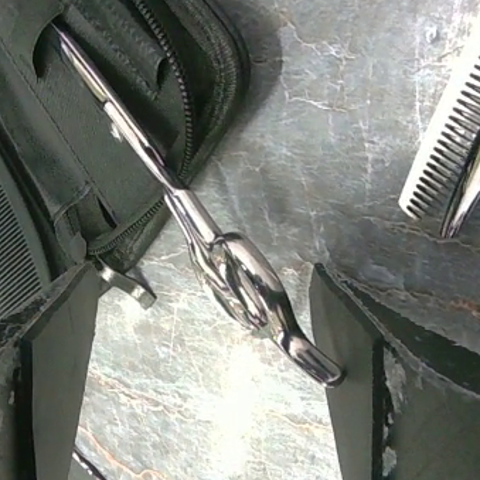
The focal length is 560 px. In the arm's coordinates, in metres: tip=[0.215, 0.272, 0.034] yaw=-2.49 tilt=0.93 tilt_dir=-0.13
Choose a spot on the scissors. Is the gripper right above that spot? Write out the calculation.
Scissors: at (235, 273)
Spot straight below the gripper: (209, 276)
Gap right in the picture: about 0.010 m
Gap up in the picture: about 0.004 m
Picture right, in the arm's axes = (cos(yaw), sin(yaw)) = (cos(-2.49), sin(-2.49)) = (-0.795, -0.606)
Picture up, in the arm's axes = (-sin(yaw), cos(yaw)) = (0.606, -0.795)
Move = gap right * picture right + gap up * picture up = 0.010 * (-0.795, -0.606) + 0.004 * (0.606, -0.795) = (-0.006, -0.009) m
Goal = tip + move = (0.215, 0.272) + (-0.006, -0.009) = (0.209, 0.263) m
Length of the move = sqrt((-0.006)^2 + (-0.009)^2) = 0.011 m
Lined up (within 0.02 m)? 0.011 < 0.02, so yes
